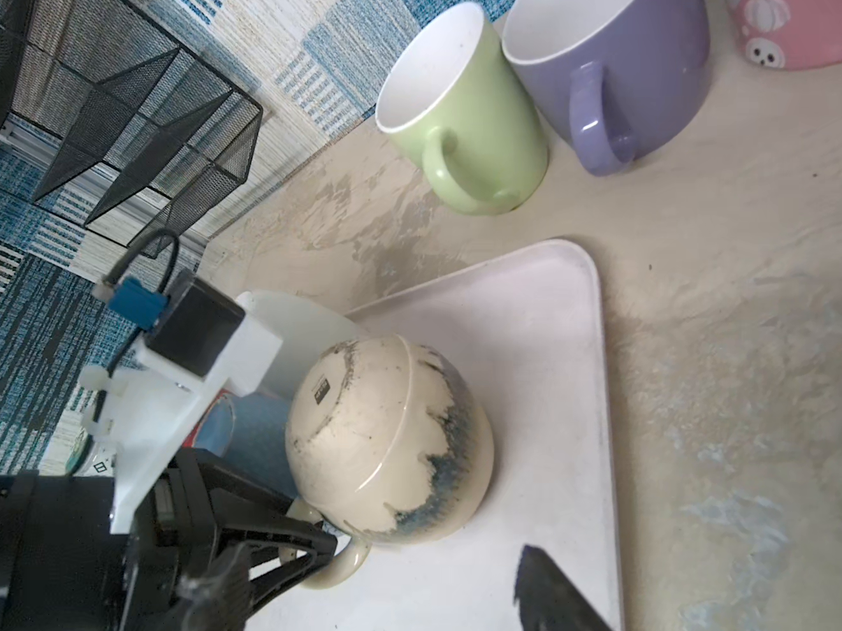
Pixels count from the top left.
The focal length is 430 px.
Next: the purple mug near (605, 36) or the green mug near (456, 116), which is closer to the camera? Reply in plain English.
The purple mug, by the look of it.
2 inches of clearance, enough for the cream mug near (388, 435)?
No.
